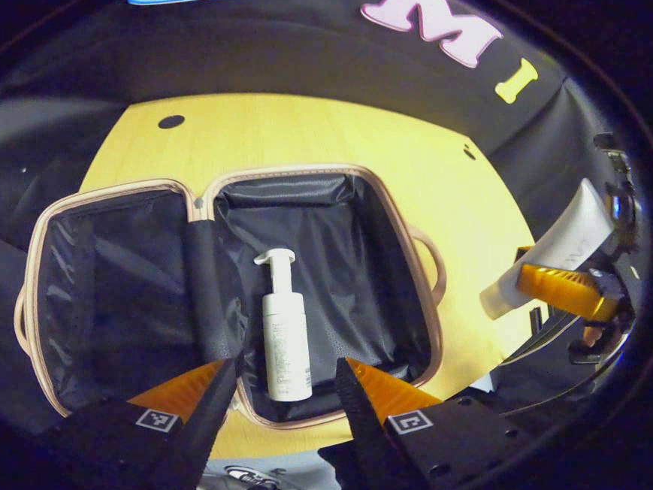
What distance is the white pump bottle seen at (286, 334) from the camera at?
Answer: 228 millimetres
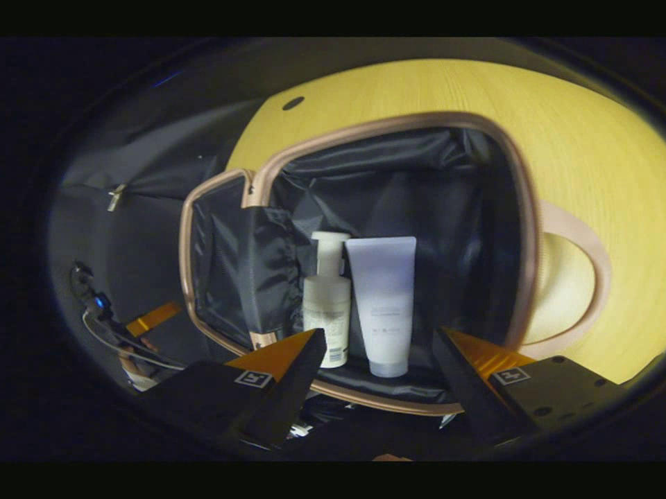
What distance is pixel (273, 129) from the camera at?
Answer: 300 millimetres
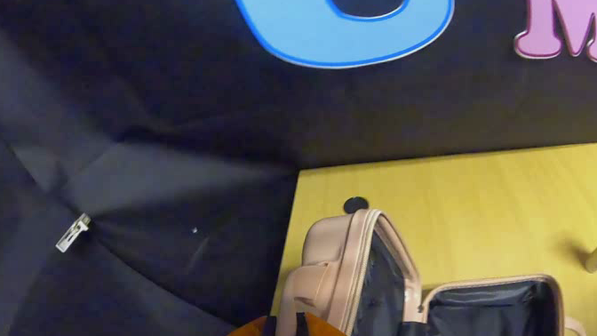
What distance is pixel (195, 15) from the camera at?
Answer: 326 millimetres
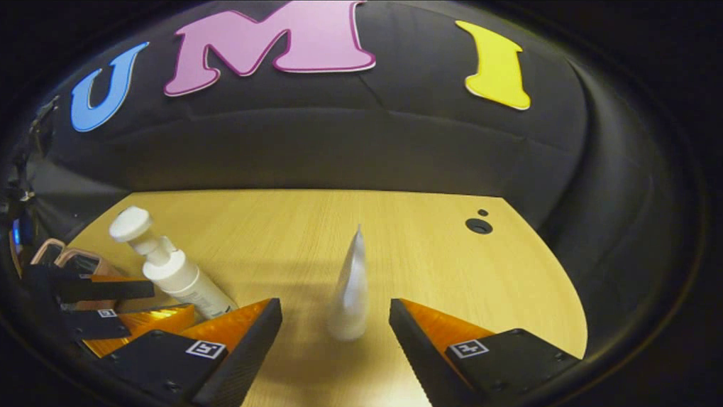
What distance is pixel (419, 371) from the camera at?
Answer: 70 millimetres
